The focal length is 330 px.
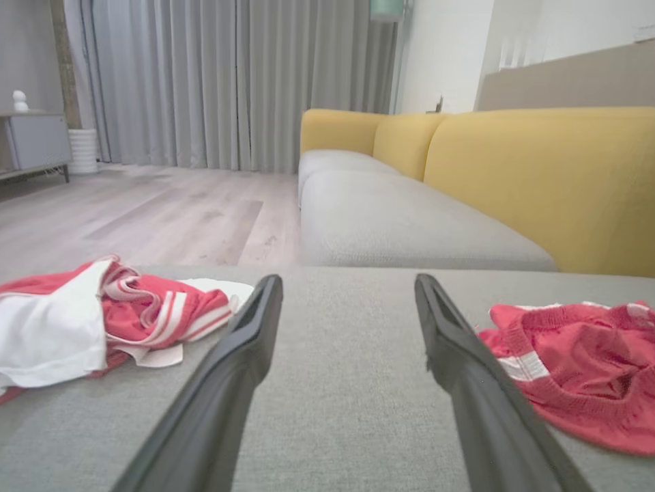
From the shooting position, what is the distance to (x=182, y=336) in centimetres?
29.6

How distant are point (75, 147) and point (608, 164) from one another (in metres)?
3.415

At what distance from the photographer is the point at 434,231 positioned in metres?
0.748

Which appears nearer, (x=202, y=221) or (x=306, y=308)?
(x=306, y=308)

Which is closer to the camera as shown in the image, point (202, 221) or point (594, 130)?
point (594, 130)

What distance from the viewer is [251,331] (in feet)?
0.266

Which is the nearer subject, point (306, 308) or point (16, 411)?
point (16, 411)

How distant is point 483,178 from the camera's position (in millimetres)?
1134

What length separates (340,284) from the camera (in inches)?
16.98

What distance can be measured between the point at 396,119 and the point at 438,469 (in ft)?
7.765

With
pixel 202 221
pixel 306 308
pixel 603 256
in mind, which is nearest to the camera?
pixel 306 308

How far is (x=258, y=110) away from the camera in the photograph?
354.5 cm

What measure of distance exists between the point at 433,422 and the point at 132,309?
0.266 metres

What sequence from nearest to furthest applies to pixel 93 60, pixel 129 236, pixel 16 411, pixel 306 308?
pixel 16 411 < pixel 306 308 < pixel 129 236 < pixel 93 60

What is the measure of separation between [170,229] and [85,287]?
1594 mm

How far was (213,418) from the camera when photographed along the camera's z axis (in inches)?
2.42

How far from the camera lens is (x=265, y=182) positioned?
3.102 meters

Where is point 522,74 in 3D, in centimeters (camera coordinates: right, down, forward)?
(85.7, -75.3, 141.9)

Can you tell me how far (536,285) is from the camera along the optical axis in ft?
1.479

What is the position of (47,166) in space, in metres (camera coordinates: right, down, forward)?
(-1.897, -0.539, 2.323)

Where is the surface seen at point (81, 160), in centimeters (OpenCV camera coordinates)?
(-201.9, -70.4, 282.7)

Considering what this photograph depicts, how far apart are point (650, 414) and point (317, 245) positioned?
0.610 metres

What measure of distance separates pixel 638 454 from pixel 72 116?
3666 millimetres
